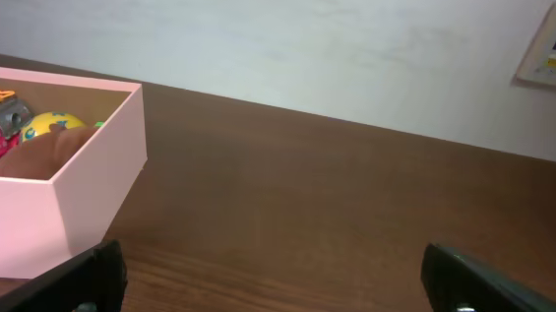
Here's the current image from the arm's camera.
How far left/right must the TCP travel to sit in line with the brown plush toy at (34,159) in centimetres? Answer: 21.0 cm left
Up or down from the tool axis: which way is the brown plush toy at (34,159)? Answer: down
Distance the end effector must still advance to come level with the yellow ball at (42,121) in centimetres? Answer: 24.1 cm
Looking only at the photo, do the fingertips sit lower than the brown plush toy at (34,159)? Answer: yes
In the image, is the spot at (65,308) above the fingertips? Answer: no
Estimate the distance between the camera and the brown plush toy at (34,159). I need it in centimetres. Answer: 27.2 cm
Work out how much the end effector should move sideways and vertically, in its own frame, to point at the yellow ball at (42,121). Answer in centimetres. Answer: 25.2 cm left, 5.1 cm down
